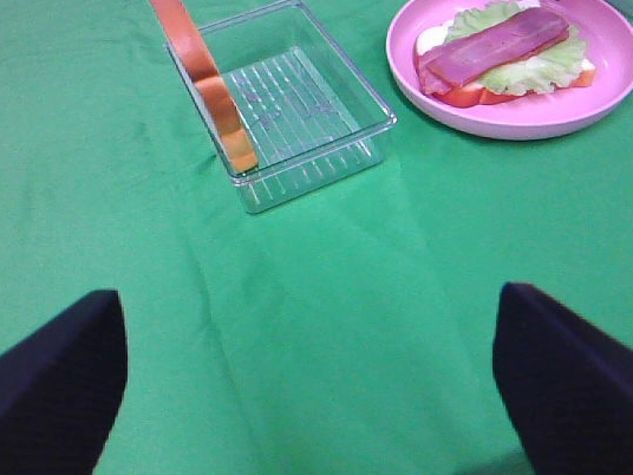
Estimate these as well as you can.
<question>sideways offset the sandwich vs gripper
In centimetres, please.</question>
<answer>right by 16.8</answer>
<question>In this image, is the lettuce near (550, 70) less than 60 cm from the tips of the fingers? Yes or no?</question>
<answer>yes</answer>
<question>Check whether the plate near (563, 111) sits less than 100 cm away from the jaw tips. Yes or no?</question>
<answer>yes</answer>
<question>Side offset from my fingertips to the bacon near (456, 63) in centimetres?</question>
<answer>right by 13.0</answer>
